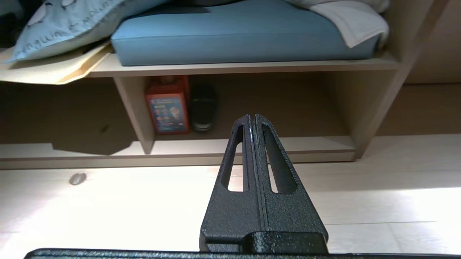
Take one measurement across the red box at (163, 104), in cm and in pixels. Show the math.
Physical span ≈ 14.0 cm
Edge pixels: (148, 105), (186, 104)
Span in the image = √((186 − 148)² + (105 − 104)²) = 38 px
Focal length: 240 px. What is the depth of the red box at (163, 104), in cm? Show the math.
Distance from the camera = focal length × physical span ÷ span in the image = 240 × 14.0 ÷ 38 = 88.4 cm
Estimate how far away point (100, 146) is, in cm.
91.4
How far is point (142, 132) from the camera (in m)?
0.81
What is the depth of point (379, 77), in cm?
72.9
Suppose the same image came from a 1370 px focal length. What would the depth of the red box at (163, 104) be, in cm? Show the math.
Distance from the camera = focal length × physical span ÷ span in the image = 1370 × 14.0 ÷ 38 = 504.7 cm
